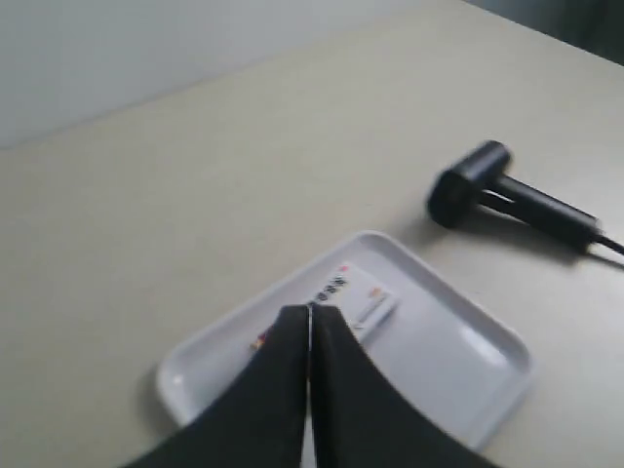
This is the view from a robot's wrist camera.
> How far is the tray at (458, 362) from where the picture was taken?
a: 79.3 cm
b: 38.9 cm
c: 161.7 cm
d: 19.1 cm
b: 38.9 cm
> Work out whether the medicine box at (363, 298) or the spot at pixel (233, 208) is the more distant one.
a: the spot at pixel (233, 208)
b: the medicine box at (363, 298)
a: the spot at pixel (233, 208)
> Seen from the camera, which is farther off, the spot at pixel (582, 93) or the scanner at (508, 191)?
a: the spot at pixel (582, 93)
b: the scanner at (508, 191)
a: the spot at pixel (582, 93)
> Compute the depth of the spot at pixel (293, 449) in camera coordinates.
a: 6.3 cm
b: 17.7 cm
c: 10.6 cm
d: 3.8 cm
a: 6.3 cm
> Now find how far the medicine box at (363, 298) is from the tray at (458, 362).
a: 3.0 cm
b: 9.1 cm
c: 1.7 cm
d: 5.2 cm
b: 9.1 cm
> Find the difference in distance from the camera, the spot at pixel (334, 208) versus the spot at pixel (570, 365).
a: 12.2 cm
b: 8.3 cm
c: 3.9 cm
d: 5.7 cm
a: 12.2 cm
